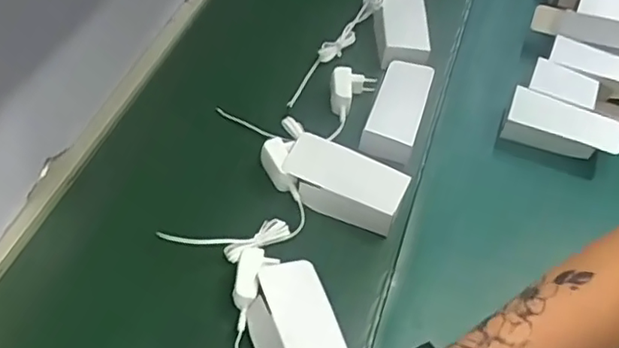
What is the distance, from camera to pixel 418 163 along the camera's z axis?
2.442 ft

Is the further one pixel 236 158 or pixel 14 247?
pixel 236 158

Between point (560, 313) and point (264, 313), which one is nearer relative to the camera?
point (560, 313)

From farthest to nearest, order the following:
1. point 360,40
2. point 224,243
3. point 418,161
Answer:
point 360,40 → point 418,161 → point 224,243

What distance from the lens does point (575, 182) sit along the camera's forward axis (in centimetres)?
76.6

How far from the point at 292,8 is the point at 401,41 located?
230mm

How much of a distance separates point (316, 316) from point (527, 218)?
342 mm

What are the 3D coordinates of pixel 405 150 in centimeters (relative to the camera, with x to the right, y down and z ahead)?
(12.0, -2.9, 73.7)

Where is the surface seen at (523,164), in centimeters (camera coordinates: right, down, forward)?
(28.2, -1.2, 76.4)

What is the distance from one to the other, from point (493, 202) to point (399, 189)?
6.01 inches

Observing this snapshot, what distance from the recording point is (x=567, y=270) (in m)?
0.375

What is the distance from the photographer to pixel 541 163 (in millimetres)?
766

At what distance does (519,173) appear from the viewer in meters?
0.764

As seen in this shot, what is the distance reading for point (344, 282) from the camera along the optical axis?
0.660m

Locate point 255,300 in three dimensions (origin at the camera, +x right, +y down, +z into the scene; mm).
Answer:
(-54, 128, 606)

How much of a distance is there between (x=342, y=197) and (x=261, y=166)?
0.419ft

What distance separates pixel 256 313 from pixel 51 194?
0.300 meters

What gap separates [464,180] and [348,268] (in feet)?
0.650

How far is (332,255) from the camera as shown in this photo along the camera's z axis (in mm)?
678

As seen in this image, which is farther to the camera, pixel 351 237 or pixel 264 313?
pixel 351 237

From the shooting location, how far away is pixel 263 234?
2.226 feet

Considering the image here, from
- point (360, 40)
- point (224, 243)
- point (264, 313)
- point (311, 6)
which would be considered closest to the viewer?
point (264, 313)

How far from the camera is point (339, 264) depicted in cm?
67.4
